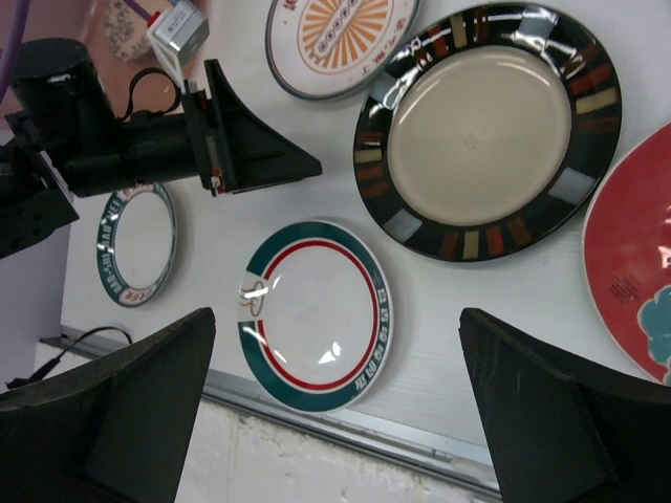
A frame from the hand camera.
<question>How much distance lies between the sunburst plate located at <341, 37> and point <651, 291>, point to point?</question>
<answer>about 37.9 centimetres</answer>
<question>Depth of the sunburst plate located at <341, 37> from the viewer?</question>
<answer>about 44.9 centimetres</answer>
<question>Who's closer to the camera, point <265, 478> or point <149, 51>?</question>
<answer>point <265, 478></answer>
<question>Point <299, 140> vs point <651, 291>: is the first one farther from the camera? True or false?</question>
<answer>true</answer>
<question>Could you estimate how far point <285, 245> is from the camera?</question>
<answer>about 45.5 centimetres</answer>
